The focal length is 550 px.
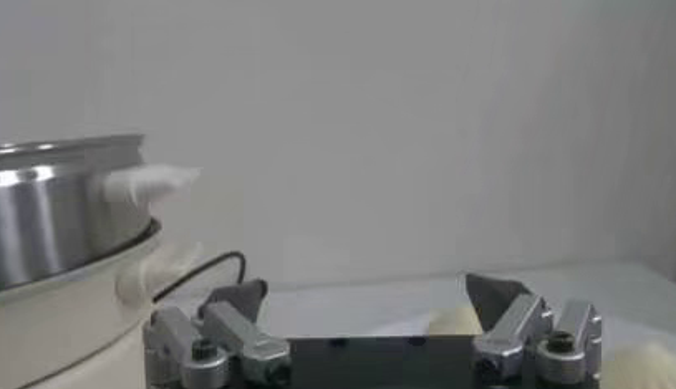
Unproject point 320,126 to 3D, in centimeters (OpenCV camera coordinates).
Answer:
(-2.1, -8.5, 68.3)

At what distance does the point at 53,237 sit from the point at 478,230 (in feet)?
1.688

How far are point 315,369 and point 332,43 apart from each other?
1.873 feet

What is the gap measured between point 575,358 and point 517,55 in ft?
1.928

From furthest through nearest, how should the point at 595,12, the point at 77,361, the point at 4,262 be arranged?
1. the point at 595,12
2. the point at 77,361
3. the point at 4,262

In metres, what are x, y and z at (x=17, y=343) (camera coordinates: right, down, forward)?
(-0.181, 0.084, 0.315)

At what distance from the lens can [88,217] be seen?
0.340m

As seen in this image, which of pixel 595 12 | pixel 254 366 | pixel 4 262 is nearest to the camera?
pixel 254 366

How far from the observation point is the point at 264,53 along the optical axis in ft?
2.214

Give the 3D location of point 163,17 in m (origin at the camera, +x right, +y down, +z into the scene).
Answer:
(-0.216, -0.219, 0.670)

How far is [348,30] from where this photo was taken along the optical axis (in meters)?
0.668

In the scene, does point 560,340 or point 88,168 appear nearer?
point 560,340

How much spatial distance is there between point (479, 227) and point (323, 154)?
0.725 feet

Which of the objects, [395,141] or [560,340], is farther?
[395,141]

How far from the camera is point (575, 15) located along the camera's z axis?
2.147 feet

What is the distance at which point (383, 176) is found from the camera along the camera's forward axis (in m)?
0.690

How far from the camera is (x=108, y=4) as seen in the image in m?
0.670

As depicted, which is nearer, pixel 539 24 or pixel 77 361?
pixel 77 361

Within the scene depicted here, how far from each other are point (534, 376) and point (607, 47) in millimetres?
628

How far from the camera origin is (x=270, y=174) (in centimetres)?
69.0

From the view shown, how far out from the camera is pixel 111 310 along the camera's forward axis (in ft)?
1.149

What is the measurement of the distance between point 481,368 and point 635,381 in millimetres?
261

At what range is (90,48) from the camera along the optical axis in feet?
2.228
